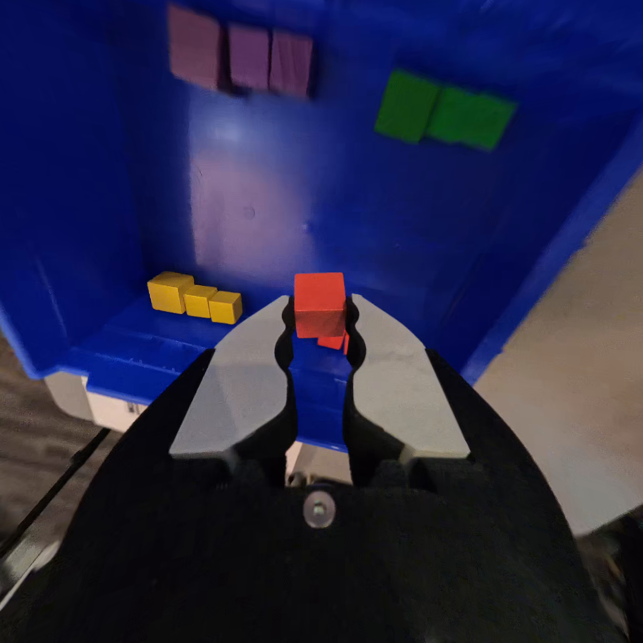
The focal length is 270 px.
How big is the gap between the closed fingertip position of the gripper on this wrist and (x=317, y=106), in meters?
0.118

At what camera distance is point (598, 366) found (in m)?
0.238

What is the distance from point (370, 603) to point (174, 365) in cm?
19.0

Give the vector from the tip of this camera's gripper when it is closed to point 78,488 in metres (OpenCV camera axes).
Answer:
(-2.153, 1.485, 2.245)

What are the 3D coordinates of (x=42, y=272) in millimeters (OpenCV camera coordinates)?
(-162, -28, 156)

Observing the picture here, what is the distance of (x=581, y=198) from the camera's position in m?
0.132

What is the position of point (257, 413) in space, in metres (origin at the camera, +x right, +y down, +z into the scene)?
(-0.017, 0.024, 0.070)

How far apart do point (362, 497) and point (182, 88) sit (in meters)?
0.226

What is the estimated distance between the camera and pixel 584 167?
134 millimetres

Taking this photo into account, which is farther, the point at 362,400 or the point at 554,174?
the point at 554,174

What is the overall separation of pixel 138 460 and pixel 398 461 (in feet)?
0.190

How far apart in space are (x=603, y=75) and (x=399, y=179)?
92mm

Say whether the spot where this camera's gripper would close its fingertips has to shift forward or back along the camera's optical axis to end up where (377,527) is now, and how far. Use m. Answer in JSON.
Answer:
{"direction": "back", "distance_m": 0.096}

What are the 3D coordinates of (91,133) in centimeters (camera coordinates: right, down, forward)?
(-13.7, -11.2, 16.1)

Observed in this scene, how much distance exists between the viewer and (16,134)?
0.419 feet

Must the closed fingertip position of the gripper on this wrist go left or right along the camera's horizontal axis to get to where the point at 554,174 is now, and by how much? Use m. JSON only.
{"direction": "right", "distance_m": 0.130}

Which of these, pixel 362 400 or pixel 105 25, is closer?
pixel 362 400

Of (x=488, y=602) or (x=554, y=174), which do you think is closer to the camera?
(x=488, y=602)

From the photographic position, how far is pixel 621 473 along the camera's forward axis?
12.13 inches

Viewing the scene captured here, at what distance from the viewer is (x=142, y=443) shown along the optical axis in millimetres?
64

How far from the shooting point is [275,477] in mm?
197

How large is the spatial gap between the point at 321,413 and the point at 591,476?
364 mm

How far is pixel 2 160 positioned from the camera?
0.413ft

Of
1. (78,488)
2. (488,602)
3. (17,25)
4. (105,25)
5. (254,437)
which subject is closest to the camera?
(488,602)

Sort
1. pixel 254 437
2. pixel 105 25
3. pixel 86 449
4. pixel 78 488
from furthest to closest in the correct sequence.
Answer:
pixel 78 488 → pixel 86 449 → pixel 105 25 → pixel 254 437

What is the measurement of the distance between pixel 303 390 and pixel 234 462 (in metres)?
0.140

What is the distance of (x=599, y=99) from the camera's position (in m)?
0.120
